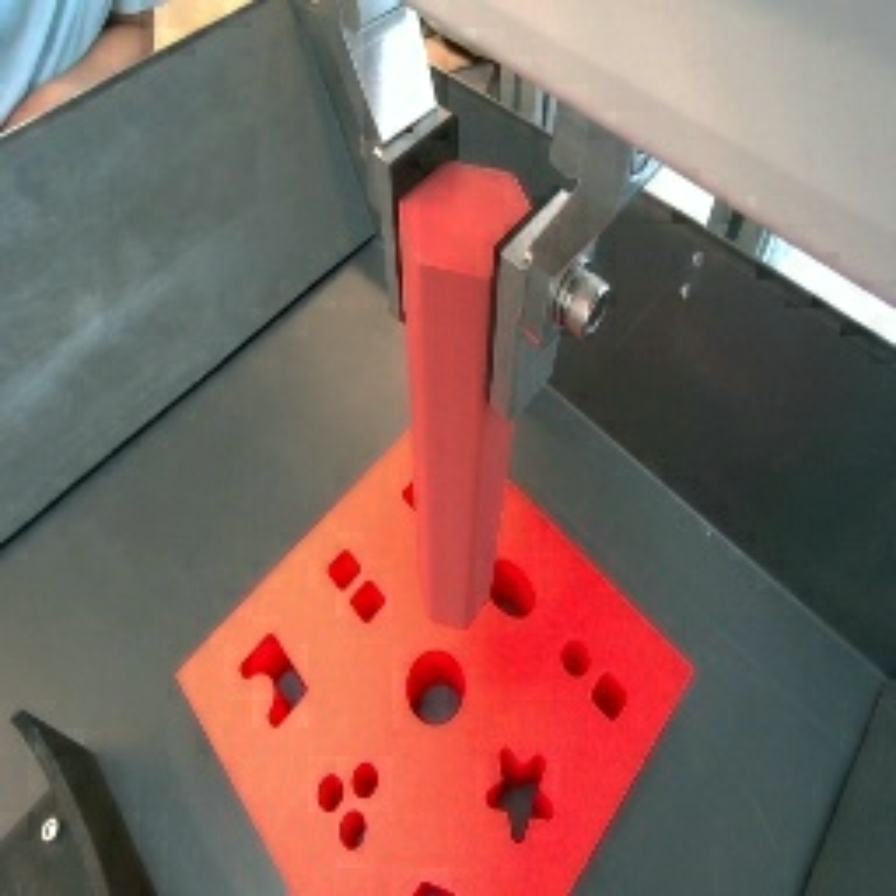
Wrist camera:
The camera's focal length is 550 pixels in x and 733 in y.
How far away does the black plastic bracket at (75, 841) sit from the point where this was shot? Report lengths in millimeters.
339

